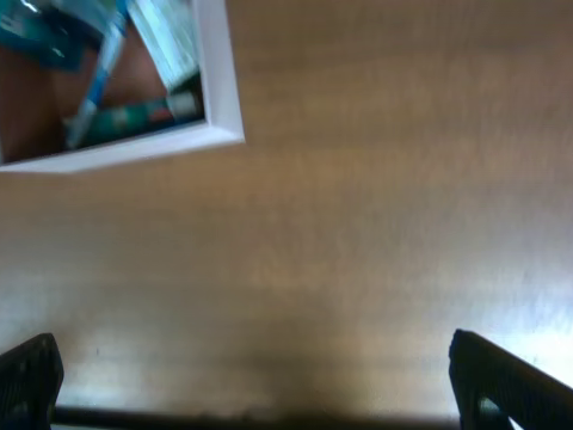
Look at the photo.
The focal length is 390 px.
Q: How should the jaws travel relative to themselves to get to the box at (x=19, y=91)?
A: 20.7 centimeters left, 2.8 centimeters up and 28.8 centimeters forward, relative to the hand.
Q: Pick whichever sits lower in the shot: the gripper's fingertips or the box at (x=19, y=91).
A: The gripper's fingertips are lower in the shot.
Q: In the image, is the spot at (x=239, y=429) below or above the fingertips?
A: The spot at (x=239, y=429) appears below the fingertips in the image.
